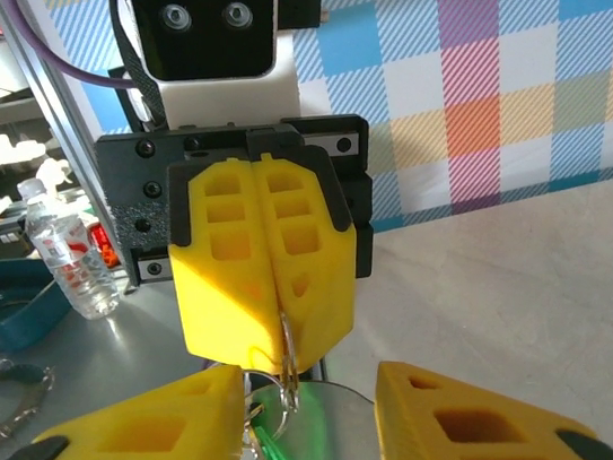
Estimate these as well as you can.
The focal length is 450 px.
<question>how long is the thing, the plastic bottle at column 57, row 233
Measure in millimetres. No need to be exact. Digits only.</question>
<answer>231</answer>
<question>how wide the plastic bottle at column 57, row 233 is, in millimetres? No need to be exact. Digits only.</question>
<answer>71</answer>
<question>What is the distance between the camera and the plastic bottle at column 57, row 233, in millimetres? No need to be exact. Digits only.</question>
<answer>621</answer>
